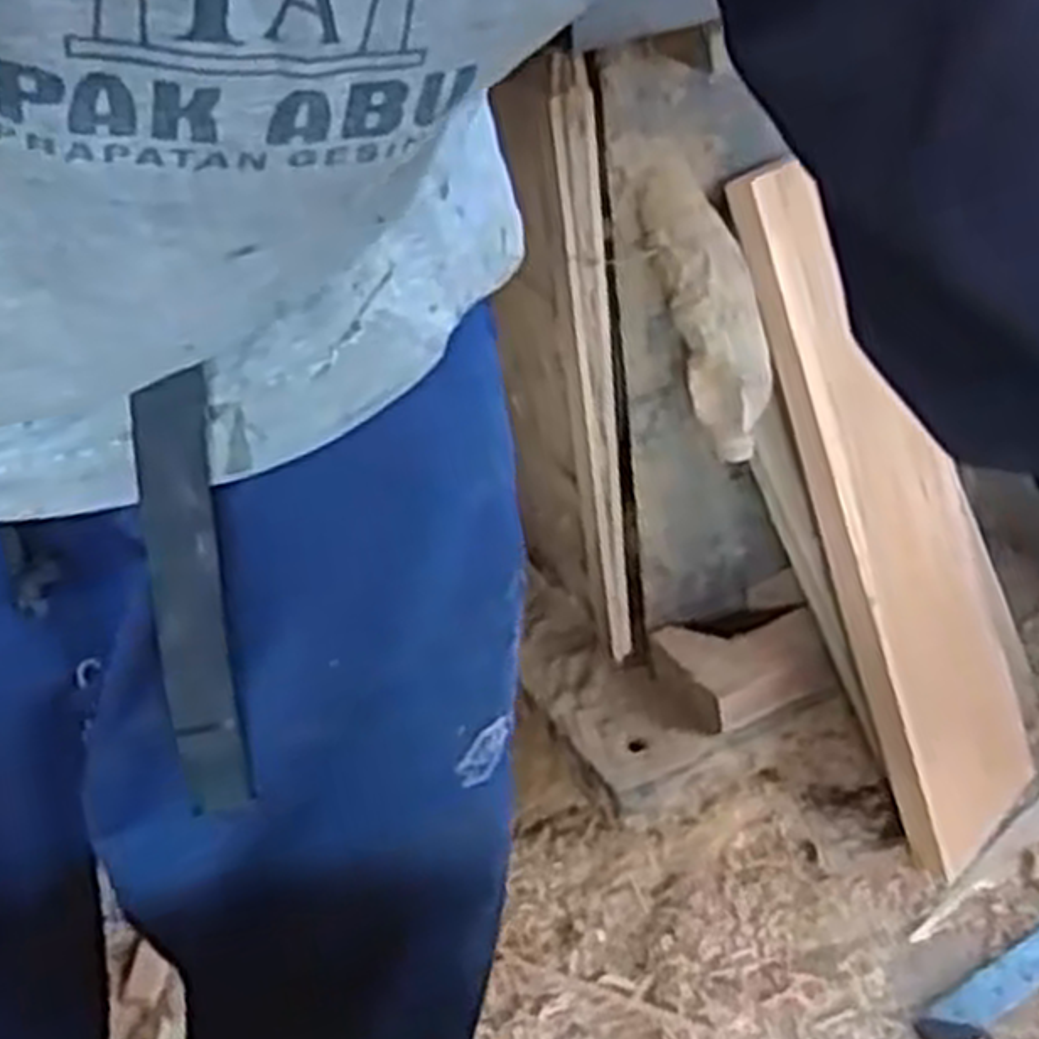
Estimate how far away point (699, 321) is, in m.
1.027
